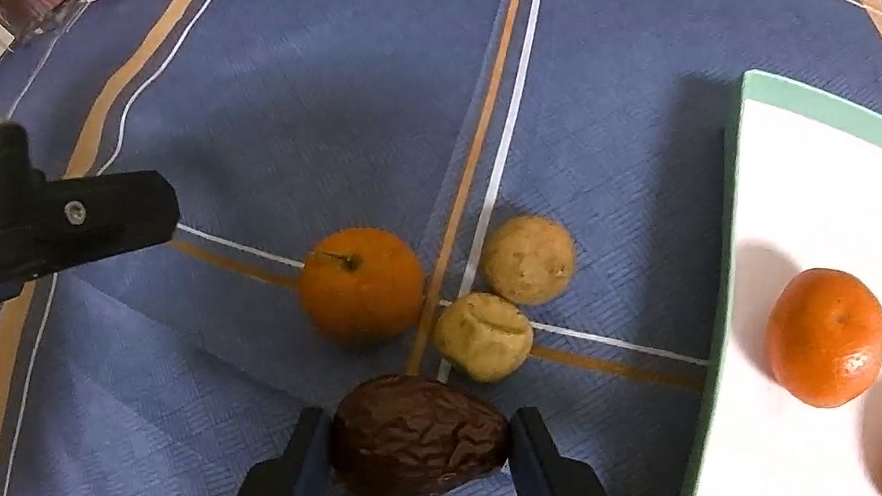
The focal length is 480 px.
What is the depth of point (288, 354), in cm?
15.4
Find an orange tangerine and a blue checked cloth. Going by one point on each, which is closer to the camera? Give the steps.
Orange tangerine: pixel (360, 295), depth ≈ 12.9 cm
Blue checked cloth: pixel (275, 85), depth ≈ 19.8 cm
Depths: 12.9 < 19.8
Closer: orange tangerine
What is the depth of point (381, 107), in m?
0.178
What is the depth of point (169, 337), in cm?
16.7
